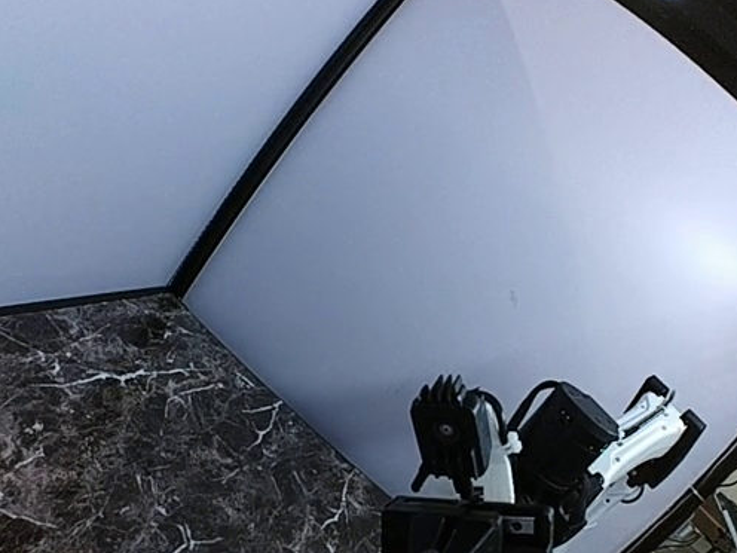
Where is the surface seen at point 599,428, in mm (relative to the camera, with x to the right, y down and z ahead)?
(153, 98, 301)

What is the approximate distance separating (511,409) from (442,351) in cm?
16.0

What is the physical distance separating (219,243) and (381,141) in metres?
0.365

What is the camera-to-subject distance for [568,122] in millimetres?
798

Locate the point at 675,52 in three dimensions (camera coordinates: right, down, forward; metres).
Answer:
(0.544, -0.403, 0.736)

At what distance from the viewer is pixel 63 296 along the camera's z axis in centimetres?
68.1

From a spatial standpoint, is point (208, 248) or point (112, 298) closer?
point (112, 298)

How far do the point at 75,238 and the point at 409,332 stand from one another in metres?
0.563

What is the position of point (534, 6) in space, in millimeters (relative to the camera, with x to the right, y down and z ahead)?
(298, -487, 799)

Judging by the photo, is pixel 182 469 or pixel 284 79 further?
pixel 284 79

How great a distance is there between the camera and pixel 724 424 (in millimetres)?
735

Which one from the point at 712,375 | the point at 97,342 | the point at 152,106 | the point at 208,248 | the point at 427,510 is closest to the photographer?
the point at 427,510

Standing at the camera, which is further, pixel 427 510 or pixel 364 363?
pixel 364 363

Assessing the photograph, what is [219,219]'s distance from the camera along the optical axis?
94.5 centimetres

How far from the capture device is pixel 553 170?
2.650 ft

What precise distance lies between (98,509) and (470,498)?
1.238ft

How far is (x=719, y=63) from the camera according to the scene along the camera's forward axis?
2.094 metres

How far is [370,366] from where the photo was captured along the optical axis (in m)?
0.902

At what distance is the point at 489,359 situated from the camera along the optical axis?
84.7 cm

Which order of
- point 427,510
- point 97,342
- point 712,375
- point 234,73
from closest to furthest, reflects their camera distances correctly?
point 427,510, point 97,342, point 234,73, point 712,375

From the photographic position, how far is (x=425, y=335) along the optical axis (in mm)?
874

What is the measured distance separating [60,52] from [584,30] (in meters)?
0.807

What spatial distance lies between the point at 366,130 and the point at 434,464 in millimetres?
727
